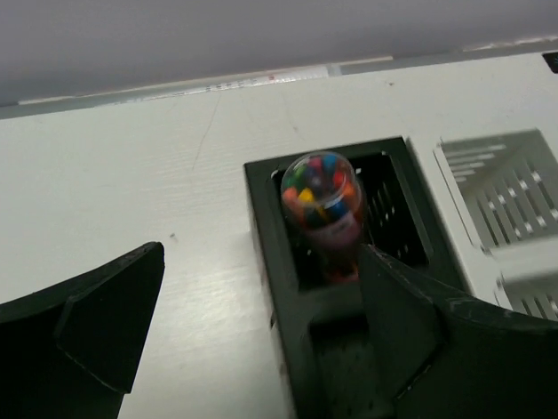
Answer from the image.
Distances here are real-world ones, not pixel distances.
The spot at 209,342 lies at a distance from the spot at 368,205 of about 7 in.
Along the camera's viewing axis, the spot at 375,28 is 16 in out.
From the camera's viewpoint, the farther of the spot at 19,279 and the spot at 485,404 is the spot at 19,279.
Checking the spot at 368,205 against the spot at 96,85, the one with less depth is the spot at 368,205.
